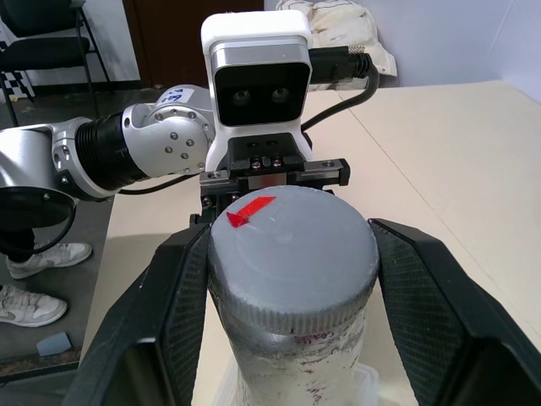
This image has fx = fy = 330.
Q: Camera distance of the round grey ribbed lid located at column 291, row 255? In cm, please. Return JSON.
A: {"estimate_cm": 8.9}
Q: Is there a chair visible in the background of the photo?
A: Yes, a chair is visible in the background.
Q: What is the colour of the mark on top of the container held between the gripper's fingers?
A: Bright red
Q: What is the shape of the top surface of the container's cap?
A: Round
Q: Find the depth of the spot at pixel column 294, row 328. In cm, please. Return JSON.
A: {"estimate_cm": 7.9}
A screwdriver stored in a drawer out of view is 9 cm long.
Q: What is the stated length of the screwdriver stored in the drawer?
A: The screwdriver is stated to be 9 cm long.
